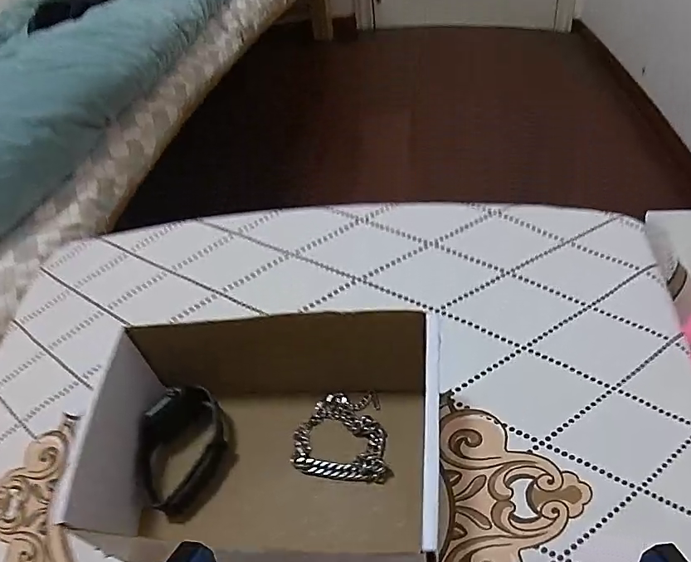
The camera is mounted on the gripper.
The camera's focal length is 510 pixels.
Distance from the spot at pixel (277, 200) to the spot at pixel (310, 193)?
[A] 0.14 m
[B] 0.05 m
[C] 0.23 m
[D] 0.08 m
[D]
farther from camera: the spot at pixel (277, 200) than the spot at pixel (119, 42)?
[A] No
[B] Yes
[B]
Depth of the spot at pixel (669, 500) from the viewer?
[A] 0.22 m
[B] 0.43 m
[A]
